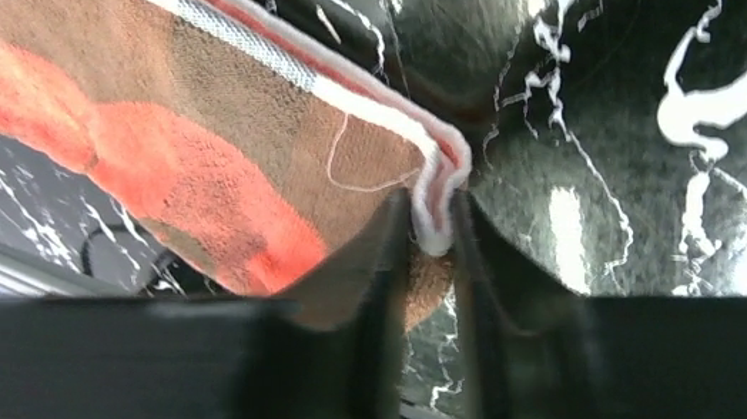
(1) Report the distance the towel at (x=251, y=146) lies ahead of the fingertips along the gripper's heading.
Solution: 3.2 cm
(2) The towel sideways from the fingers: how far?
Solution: 5.8 cm left
